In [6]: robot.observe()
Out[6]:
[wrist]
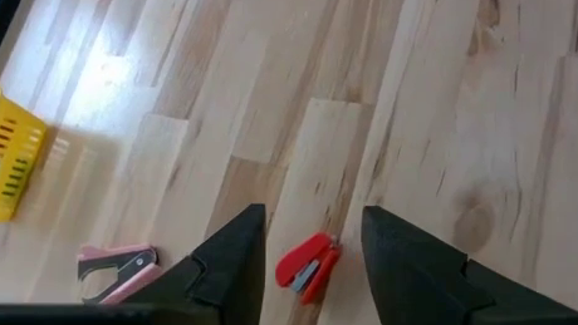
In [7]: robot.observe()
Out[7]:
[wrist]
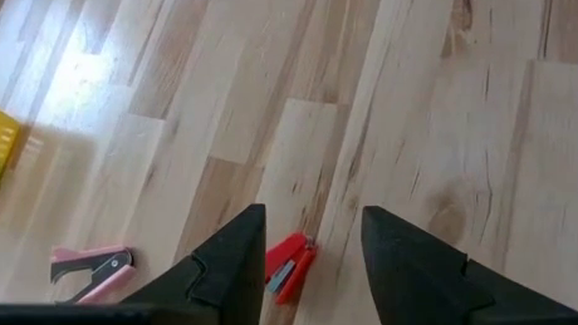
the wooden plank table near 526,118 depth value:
8.7in.
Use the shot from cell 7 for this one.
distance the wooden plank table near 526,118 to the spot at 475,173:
1.6in.
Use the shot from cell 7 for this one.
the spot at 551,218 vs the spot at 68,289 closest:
The spot at 551,218.
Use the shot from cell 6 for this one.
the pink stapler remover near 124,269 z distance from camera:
10.5in.
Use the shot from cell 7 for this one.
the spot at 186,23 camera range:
12.5in.
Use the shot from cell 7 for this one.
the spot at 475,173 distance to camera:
8.7in.
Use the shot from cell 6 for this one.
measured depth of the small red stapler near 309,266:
8.8in.
